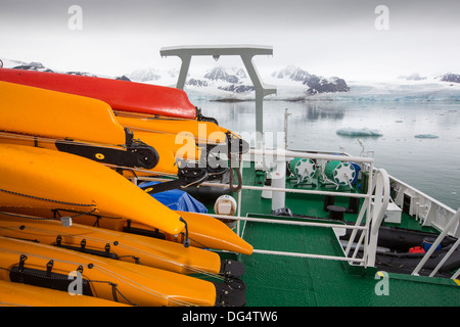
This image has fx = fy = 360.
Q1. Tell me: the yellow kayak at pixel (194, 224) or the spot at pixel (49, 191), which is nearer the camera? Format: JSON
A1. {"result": "spot at pixel (49, 191)"}

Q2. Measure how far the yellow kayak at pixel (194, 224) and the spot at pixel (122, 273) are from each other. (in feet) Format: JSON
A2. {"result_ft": 2.2}

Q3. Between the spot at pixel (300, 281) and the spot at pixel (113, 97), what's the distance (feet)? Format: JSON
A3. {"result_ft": 6.0}

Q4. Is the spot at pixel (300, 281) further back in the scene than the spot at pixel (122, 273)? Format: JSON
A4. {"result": true}

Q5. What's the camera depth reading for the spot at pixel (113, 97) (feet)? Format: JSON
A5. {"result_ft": 7.5}

